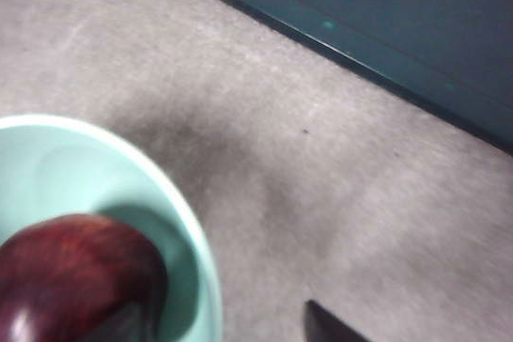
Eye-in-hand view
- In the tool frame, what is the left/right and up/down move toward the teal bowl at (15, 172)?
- 7.6 cm to the left, then 3.0 cm up.
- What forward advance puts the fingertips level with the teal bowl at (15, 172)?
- 4.9 cm.
